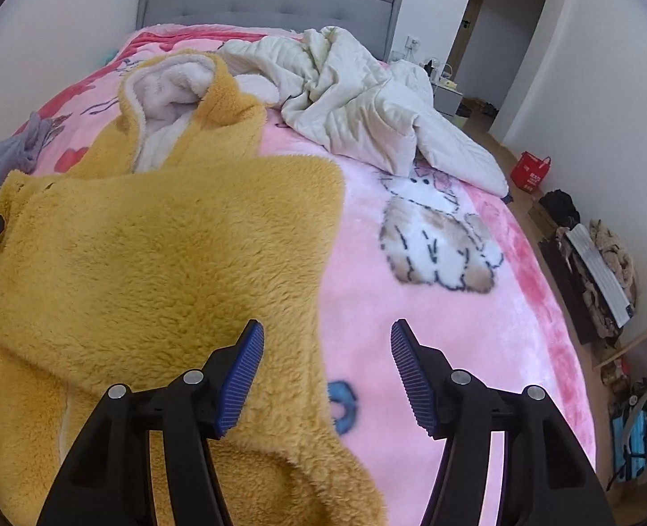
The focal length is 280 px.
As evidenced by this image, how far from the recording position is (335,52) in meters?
0.390

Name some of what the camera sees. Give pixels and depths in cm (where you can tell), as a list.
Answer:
- cream-lined hood [167,95]: 30.7 cm
- headboard [270,2]
- bed [484,332]: 25.0 cm
- mustard fleece robe [149,252]
- cream quilt [364,105]: 35.5 cm

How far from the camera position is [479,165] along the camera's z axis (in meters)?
0.439

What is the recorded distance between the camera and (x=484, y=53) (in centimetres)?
227.2

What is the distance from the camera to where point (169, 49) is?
2.565ft

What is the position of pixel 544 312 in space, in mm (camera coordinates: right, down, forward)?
(310, 72, 286)

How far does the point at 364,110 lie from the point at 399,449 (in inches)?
16.12

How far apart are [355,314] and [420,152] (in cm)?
29.5

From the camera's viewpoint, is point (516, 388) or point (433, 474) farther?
point (516, 388)

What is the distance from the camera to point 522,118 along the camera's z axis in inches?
67.06

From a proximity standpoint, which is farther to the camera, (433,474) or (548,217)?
(548,217)

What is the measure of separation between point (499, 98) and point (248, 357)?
4361 millimetres

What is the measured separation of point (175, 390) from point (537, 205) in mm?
1964

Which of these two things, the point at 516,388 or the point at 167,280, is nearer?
the point at 167,280

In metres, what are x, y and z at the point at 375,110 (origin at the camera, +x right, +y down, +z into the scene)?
(0.072, -0.212, 0.335)

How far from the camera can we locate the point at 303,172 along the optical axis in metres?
0.215

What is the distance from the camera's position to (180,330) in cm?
12.4

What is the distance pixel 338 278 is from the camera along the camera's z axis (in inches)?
10.39
